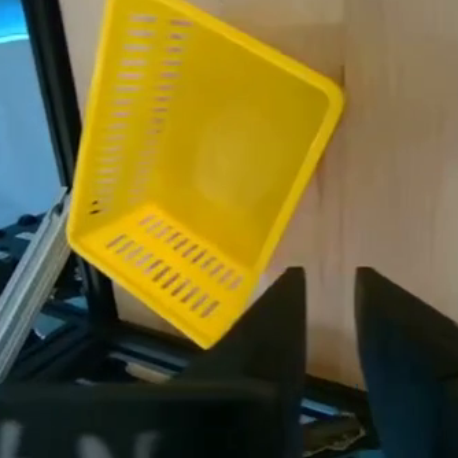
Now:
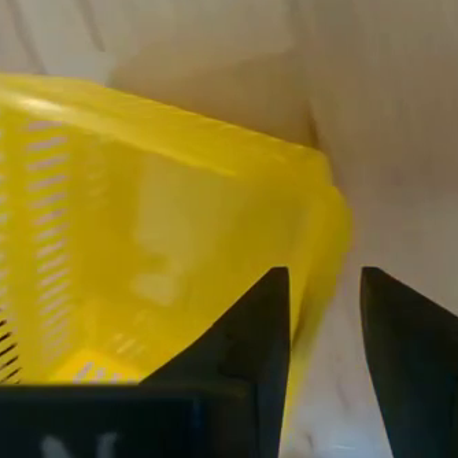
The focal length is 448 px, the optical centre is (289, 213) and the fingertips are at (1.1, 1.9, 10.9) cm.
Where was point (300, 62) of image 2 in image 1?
[346, 31]
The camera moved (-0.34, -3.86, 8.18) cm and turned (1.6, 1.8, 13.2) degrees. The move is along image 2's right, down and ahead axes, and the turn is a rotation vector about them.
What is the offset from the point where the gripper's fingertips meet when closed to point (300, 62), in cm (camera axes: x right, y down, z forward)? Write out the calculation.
Same point in image 1: (346, 31)
Lens distortion: small
Without the rotation = (346, 31) rotated by (-1.6, -1.8, -13.2) degrees = (290, 39)
Disparity in y = 39 - 62 = -23 px
Pixels from centre = 39 - 213 = -174 px
Depth = (focal length · move down - pixels from centre · move ahead) / disparity = (448 · (-3.86) - (-174) · 8.18) / (-23) = (-1729.28 - (-1423.32)) / (-23) = -305.96 / (-23) = 13.3 cm
Right of the camera = (x - centre x) · depth / focal length = (300 - 289) · 13.3 / 448 = 0.3 cm
Down from the camera = (y - centre y) · depth / focal length = (62 - 213) · 13.3 / 448 = -4.5 cm
Offset = (right, down, depth) - fingertips = (0.3, -4.5, 13.3) - (1.1, 1.9, 10.9) = (-0.8, -6.4, 2.4) cm
Between the fingers? no
